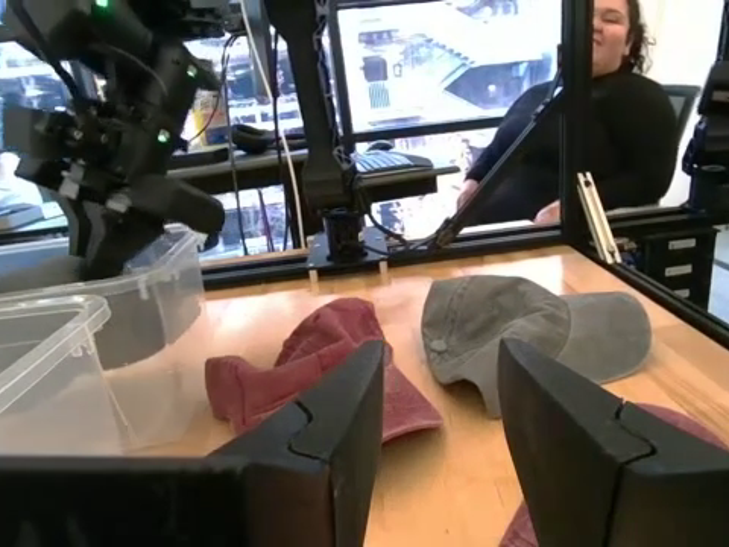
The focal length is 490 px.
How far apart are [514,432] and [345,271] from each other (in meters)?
0.660

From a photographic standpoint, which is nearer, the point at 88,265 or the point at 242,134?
the point at 88,265

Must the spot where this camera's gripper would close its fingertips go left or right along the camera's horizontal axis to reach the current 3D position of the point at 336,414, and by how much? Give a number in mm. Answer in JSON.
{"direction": "left", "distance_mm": 22}

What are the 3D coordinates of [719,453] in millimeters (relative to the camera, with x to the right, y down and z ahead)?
(45, 23, 58)

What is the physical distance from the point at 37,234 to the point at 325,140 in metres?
1.558

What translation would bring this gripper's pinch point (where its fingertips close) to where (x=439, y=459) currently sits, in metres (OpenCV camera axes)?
(0.036, 0.113, 0.238)

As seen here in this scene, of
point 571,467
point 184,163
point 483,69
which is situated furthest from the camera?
point 483,69

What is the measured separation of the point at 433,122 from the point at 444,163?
2.315m

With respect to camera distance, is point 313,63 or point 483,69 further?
point 483,69

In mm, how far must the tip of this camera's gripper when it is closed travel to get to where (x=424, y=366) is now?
375

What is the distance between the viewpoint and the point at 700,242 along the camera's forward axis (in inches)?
29.27

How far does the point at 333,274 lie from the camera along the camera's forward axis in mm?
753

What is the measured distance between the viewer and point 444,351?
468 millimetres

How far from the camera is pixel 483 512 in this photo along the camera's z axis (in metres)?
0.295

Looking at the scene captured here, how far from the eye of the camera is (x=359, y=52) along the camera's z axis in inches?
130.42

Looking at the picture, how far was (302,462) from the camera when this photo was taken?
57 millimetres

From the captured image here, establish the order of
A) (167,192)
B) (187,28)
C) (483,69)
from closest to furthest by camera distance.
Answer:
(167,192) → (187,28) → (483,69)

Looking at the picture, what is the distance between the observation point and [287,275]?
2.505 ft

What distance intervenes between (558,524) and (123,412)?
0.363 meters

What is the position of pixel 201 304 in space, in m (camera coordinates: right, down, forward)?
(-0.161, 0.031, 0.500)

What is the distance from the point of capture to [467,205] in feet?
2.403

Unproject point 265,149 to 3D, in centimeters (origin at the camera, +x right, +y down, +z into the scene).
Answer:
(-24.6, -30.8, 124.6)

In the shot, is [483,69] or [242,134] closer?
[242,134]

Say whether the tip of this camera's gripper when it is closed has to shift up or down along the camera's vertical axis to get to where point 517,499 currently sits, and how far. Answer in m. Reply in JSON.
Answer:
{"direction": "down", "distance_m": 0.122}

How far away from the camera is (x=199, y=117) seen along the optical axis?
1.488m

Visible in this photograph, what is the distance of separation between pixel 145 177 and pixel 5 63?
3.653 m

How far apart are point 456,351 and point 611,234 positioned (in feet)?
1.196
